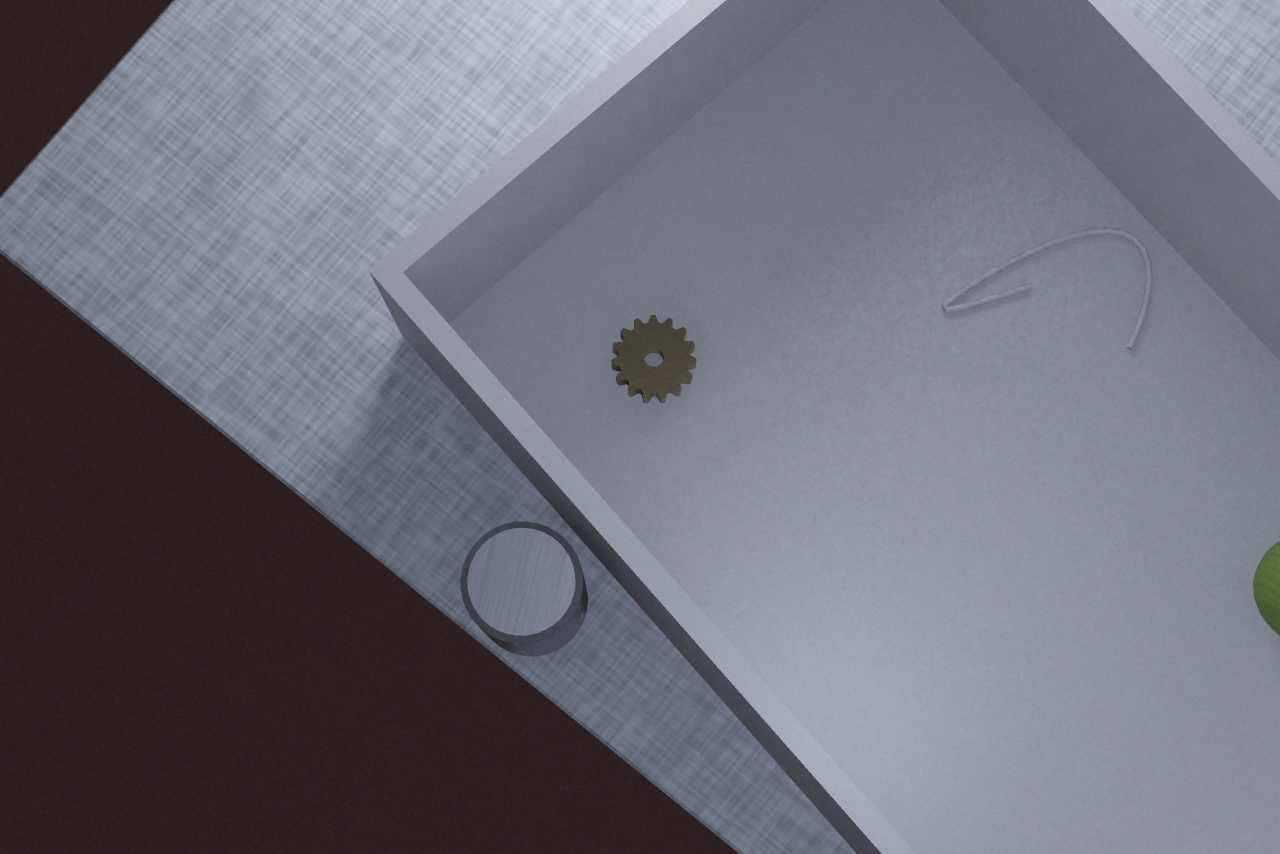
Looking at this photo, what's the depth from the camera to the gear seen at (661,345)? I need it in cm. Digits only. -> 128
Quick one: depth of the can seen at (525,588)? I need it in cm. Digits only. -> 115
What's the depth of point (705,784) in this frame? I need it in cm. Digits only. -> 125
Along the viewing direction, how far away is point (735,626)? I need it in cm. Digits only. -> 127
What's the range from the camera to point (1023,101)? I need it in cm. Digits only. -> 132
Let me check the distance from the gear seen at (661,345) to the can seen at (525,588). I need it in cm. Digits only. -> 20
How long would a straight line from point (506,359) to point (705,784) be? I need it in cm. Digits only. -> 28
